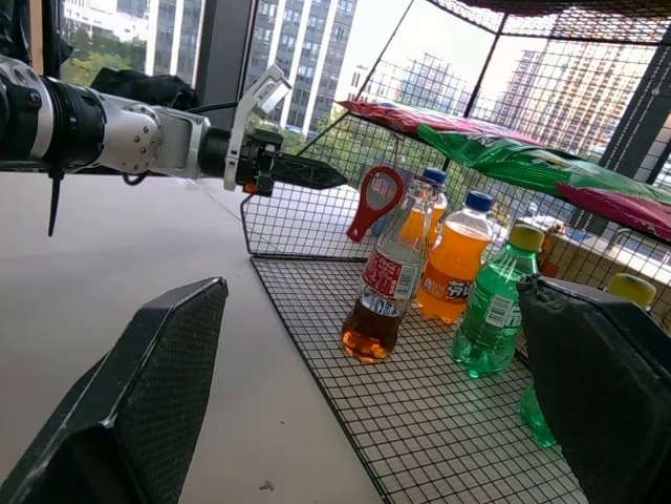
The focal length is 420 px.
What is the direct line distance between point column 376, row 116 and point column 189, row 375?
(a) 20.9 centimetres
(b) 12.8 centimetres
(c) 34.2 centimetres
(c)

Which is the closer of the two, point column 276, row 398 or point column 189, row 375?
(a) point column 276, row 398
(b) point column 189, row 375
(b)

How much distance separates the camera from point column 127, row 390?
(a) 3.9 centimetres
(b) 2.5 centimetres
(c) 6.0 centimetres
(c)

Which has the lower depth value, point column 510, row 458 or point column 223, row 282?
(a) point column 223, row 282
(b) point column 510, row 458
(a)

Depth reading at point column 645, row 349?
(a) 6.3 centimetres
(b) 2.9 centimetres
(c) 1.3 centimetres
(a)

What is the depth value of point column 376, row 116?
(a) 37.9 centimetres
(b) 76.4 centimetres
(c) 18.8 centimetres
(a)

